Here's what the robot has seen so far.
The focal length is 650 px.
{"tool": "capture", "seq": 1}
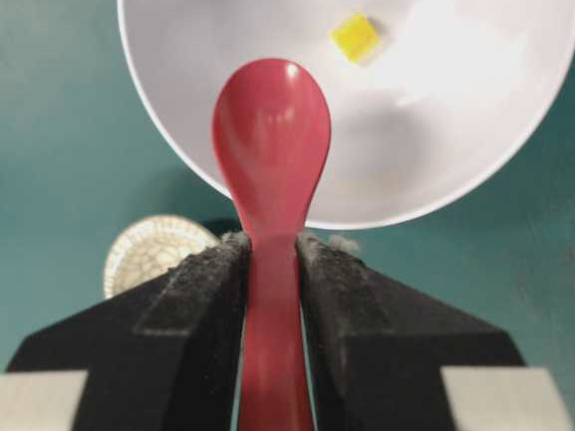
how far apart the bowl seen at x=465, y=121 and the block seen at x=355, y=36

5.8 centimeters

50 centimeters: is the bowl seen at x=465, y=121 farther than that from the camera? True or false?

false

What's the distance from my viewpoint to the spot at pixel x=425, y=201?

23.3 centimeters

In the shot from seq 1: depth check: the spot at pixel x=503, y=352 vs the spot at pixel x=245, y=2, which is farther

the spot at pixel x=245, y=2

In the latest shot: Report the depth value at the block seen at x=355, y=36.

26.9 centimeters

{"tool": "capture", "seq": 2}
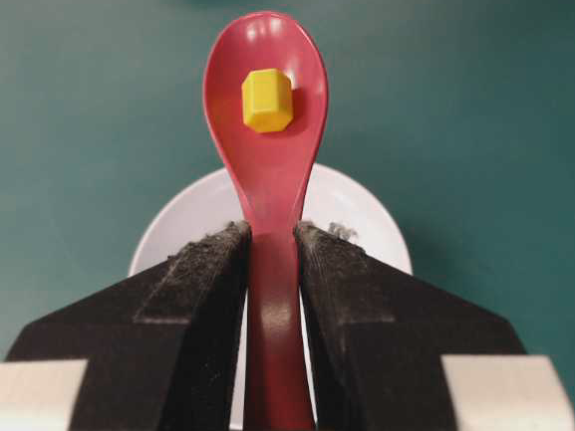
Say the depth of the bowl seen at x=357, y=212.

38.3 centimeters

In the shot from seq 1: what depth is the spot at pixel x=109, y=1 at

27.9 centimeters

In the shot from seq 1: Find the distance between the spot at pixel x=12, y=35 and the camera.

28.8 centimeters

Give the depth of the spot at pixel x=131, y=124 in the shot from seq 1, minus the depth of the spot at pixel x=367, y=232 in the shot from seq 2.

-9.1 centimeters

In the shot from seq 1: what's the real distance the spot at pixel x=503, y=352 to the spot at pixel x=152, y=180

23.7 centimeters

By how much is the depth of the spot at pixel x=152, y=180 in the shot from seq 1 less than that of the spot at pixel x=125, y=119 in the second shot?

21.6 centimeters

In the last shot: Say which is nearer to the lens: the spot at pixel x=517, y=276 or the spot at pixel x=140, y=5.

the spot at pixel x=517, y=276

